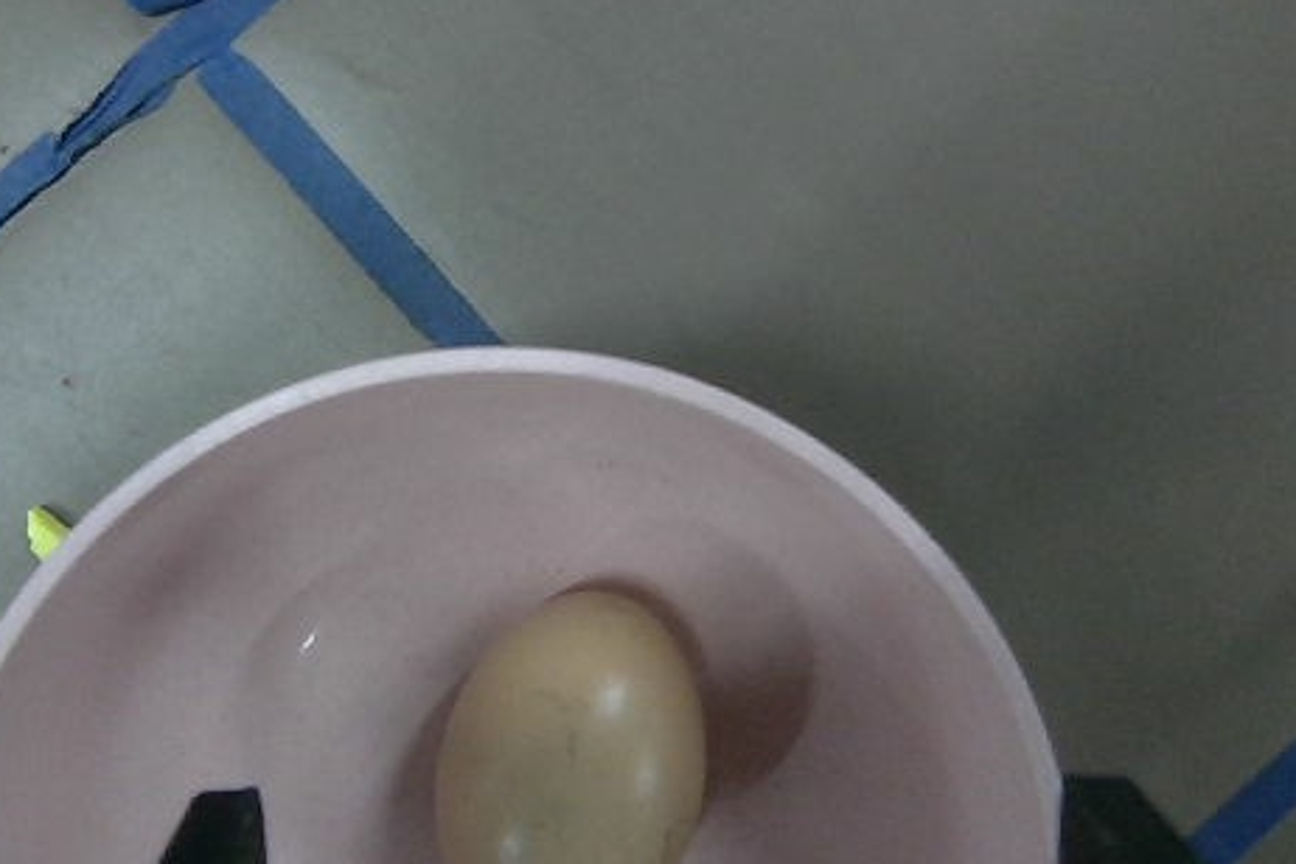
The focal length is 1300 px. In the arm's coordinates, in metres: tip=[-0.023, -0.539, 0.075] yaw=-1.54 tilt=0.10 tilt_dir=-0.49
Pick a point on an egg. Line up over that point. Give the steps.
Egg: at (573, 756)
Going straight down, the gripper lands at: (621, 723)
Gap right in the image ≈ -0.007 m
Gap up in the image ≈ -0.005 m
Image right, in the arm's axes = (cos(yaw), sin(yaw)) = (cos(-1.54), sin(-1.54)) = (0.031, -1.000)
Image up, in the arm's axes = (-sin(yaw), cos(yaw)) = (1.000, 0.031)
Move = gap right × image right + gap up × image up = -0.007 × (0.031, -1.000) + (-0.005) × (1.000, 0.031) = (-0.005, 0.007) m
New position = tip + move = (-0.023, -0.539) + (-0.005, 0.007) = (-0.028, -0.532) m
Length of the move = √((-0.005)² + 0.007²) = 0.009 m
Lined up before moving (within 0.02 m)? 0.009 < 0.02, so yes
